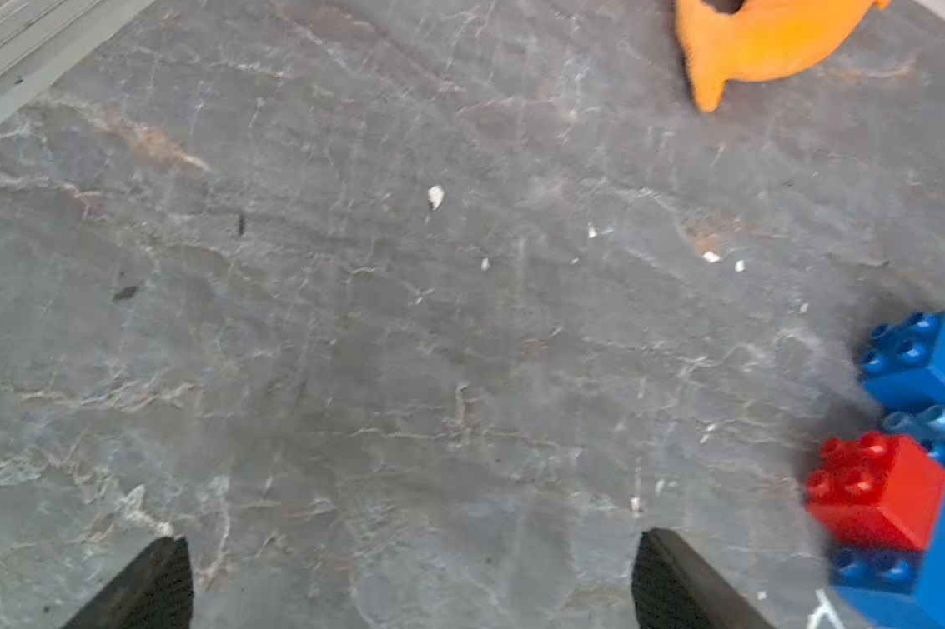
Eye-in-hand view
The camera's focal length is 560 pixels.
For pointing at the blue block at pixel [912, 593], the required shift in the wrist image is down.
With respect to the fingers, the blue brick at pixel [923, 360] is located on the right.
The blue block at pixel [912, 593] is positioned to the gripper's right.
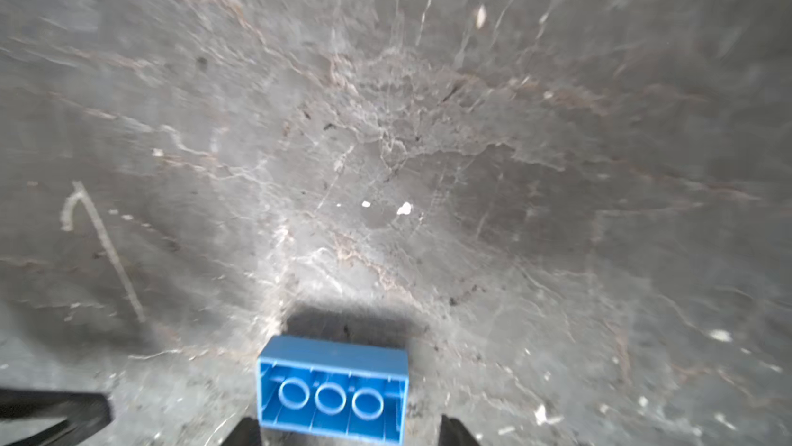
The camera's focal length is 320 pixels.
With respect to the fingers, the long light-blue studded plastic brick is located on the left.
